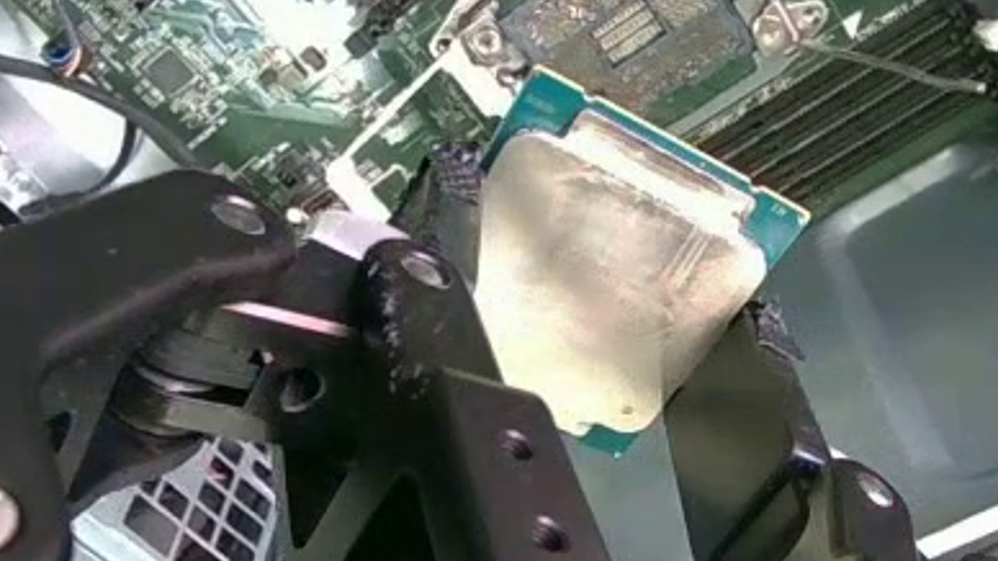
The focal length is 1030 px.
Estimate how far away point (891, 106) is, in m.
0.315
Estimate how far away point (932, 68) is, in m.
0.307
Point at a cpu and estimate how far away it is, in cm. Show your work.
Location: (610, 258)
Opposite edges: (478, 200), (714, 337)
Size in the image = √((714 - 478)² + (337 - 200)²) = 273 px
Physical size ≈ 4.0 cm
Distance = focal length × physical size / size in the image = 1030 × 4.0 / 273 = 15.1 cm
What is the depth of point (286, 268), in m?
0.107
